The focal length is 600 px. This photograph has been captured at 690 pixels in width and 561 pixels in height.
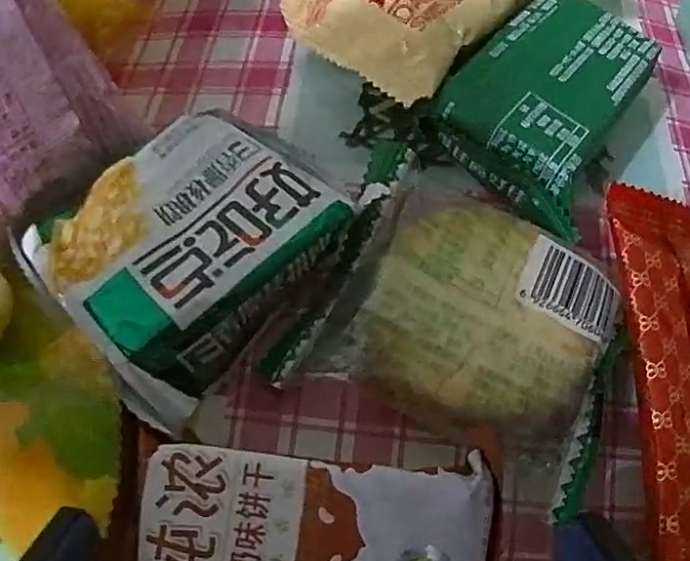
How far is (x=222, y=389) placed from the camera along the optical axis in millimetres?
140

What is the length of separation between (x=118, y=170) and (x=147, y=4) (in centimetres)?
10.3

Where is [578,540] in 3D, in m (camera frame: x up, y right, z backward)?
(-0.044, 0.041, -0.092)

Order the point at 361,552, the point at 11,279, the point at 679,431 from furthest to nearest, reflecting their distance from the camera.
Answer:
the point at 11,279 > the point at 679,431 > the point at 361,552

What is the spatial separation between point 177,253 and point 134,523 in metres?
0.06

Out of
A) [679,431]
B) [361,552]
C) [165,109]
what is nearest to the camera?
[361,552]

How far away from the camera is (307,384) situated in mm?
140

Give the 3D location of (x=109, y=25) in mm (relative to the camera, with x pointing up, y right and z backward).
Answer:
(93, -82, -190)

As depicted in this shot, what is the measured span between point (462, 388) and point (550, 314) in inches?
1.07

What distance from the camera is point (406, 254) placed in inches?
5.13

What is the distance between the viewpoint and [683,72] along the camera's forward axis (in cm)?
18.8

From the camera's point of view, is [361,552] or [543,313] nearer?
[361,552]

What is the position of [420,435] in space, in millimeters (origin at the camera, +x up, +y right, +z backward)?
(-36, 18, -135)

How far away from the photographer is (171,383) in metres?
0.12

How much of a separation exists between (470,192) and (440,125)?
2.3 cm

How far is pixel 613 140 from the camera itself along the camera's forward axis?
173 millimetres

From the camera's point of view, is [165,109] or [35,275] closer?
[35,275]

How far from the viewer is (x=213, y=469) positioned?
105 millimetres

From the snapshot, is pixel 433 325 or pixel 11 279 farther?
pixel 11 279

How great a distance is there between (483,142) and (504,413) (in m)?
0.07

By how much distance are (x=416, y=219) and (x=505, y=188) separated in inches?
1.31

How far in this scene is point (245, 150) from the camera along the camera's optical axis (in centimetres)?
13.7

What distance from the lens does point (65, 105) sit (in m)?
0.14
